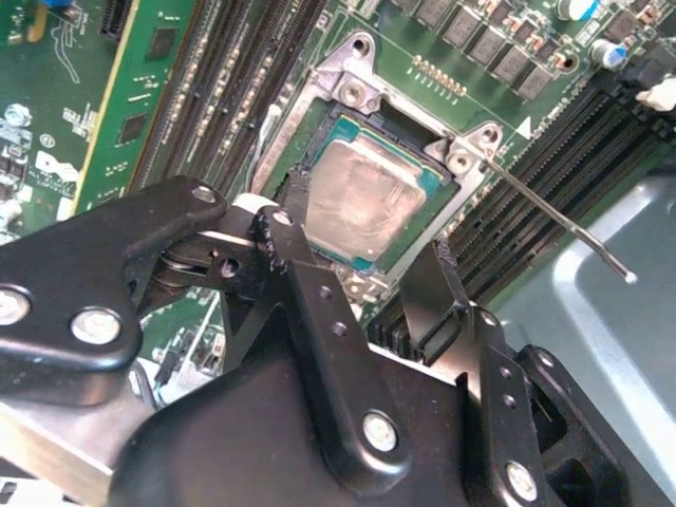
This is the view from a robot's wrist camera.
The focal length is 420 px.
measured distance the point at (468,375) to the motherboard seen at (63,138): 6.3 inches
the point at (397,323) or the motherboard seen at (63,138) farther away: The point at (397,323)
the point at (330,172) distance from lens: 6.1 inches
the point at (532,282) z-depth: 7.4 inches
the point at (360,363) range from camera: 2.8 inches
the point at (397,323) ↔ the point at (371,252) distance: 1.9 inches
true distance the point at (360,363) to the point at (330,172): 3.8 inches
